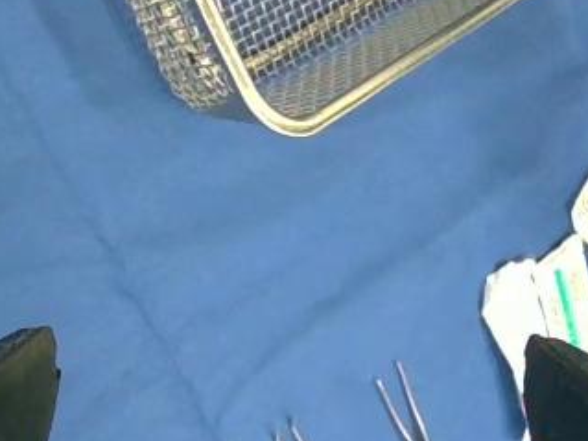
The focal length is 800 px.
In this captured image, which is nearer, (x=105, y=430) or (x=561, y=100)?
(x=105, y=430)

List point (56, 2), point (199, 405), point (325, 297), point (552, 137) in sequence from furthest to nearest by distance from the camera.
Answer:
point (552, 137), point (325, 297), point (199, 405), point (56, 2)

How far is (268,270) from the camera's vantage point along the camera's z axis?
1.204ft

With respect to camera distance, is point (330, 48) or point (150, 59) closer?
point (150, 59)

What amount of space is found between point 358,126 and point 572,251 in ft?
0.606

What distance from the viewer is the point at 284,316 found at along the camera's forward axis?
0.374 meters

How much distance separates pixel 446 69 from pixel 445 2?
0.209ft

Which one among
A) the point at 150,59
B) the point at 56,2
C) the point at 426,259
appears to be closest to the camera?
the point at 56,2

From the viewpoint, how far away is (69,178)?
1.021ft

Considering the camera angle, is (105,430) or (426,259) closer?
(105,430)

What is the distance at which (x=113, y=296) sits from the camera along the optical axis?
32.5 centimetres

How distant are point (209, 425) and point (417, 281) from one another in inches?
5.39

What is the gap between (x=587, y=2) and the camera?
484mm

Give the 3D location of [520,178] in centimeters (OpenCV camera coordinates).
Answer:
(13.2, -2.4, 46.3)

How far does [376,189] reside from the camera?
0.401 metres

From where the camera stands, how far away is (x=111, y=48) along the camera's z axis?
1.040 ft

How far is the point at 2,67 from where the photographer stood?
0.964 ft

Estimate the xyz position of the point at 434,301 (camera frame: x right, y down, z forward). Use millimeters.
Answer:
(76, 44, 431)

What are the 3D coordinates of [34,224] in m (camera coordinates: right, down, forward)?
(-0.099, 0.002, 0.304)

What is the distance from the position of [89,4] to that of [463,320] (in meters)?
0.261

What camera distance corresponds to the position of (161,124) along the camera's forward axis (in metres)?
0.331

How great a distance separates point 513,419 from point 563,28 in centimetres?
23.5

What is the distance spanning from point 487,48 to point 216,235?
0.193 m
